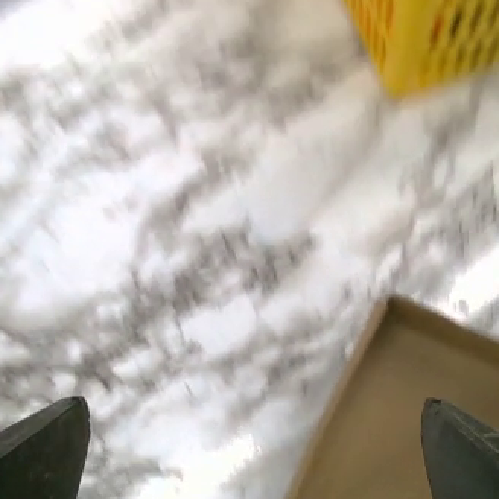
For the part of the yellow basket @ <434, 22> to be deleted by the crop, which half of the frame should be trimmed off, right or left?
right
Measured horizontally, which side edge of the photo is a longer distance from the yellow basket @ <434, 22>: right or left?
left
